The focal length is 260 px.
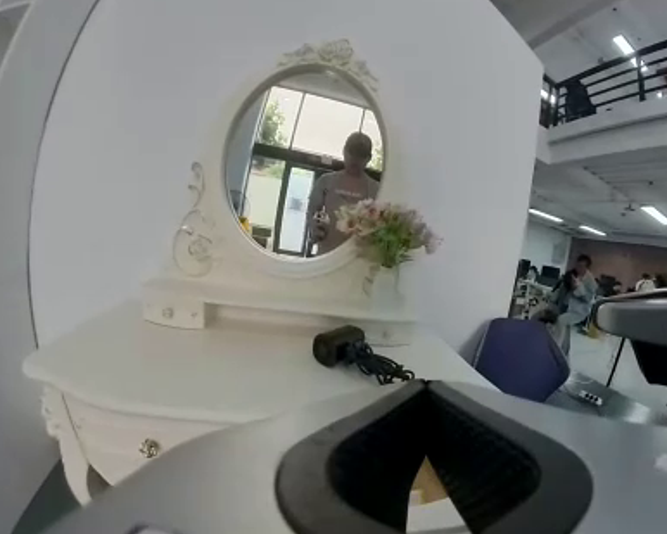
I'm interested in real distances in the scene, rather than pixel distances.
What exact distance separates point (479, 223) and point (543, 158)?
2820 mm

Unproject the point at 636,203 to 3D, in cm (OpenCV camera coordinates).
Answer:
(521.3, -117.9, 248.7)

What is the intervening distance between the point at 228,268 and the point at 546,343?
3.780ft

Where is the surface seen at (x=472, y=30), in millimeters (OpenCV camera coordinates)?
(447, -916, 678)

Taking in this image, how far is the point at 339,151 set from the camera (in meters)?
0.748

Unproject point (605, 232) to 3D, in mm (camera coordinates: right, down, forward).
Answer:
(5604, -739, 3491)

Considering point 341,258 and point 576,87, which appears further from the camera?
point 576,87

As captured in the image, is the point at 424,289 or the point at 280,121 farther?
the point at 424,289

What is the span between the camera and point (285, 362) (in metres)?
0.572

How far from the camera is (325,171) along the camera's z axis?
0.758 meters

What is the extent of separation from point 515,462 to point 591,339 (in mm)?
5940

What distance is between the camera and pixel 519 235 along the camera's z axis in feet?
2.843

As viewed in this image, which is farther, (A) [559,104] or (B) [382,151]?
(A) [559,104]

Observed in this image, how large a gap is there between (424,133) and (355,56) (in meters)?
0.319

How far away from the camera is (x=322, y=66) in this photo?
656 mm

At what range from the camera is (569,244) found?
13.394 ft

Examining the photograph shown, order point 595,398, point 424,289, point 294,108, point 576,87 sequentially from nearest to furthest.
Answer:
point 294,108
point 424,289
point 595,398
point 576,87

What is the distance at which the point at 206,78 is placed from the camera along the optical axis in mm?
641

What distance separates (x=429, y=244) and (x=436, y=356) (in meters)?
0.310

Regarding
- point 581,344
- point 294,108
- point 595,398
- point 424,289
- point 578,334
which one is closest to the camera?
point 294,108

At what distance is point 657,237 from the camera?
105.61 inches

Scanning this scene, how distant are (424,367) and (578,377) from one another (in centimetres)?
255.1

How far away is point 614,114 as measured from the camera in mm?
1348
